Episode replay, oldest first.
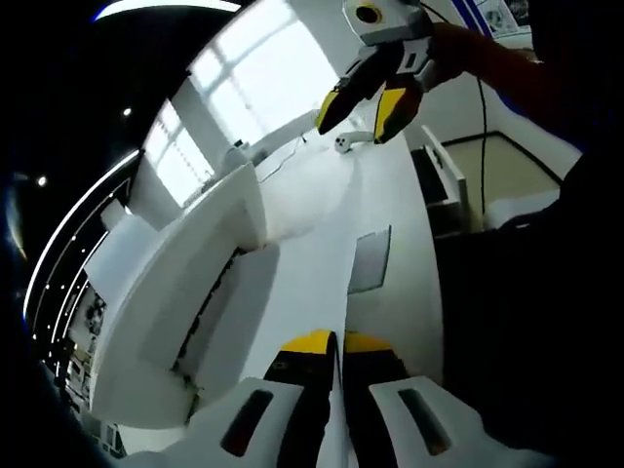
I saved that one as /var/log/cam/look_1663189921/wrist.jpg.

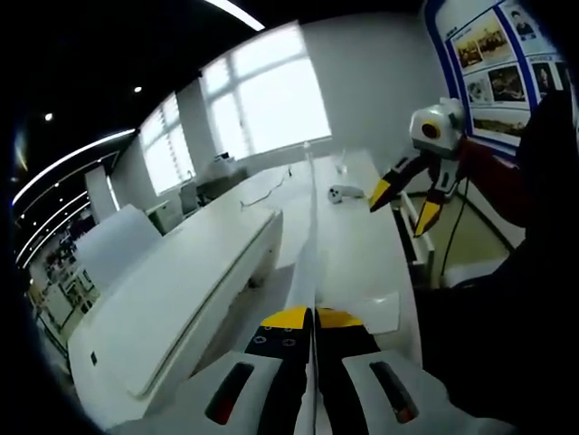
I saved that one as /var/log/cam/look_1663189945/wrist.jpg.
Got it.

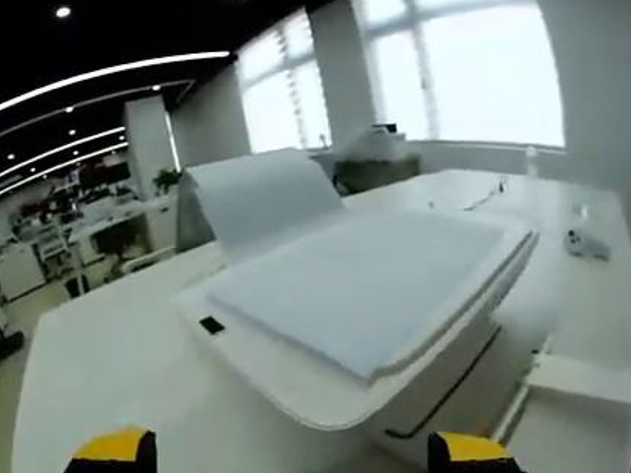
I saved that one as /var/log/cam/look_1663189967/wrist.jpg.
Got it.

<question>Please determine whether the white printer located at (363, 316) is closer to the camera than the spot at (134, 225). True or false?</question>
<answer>true</answer>
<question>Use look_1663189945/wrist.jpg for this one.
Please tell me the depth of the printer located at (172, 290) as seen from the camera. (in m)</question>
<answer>The estimated depth of the printer located at (172, 290) from the camera is 0.18 meters.</answer>
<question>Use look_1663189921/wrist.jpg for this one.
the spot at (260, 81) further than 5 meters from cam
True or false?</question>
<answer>false</answer>
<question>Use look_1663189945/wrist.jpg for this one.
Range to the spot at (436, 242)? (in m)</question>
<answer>The spot at (436, 242) appears at a camera distance of 1.45 meters.</answer>
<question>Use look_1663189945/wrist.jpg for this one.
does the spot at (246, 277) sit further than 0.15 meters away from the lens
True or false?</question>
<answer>true</answer>
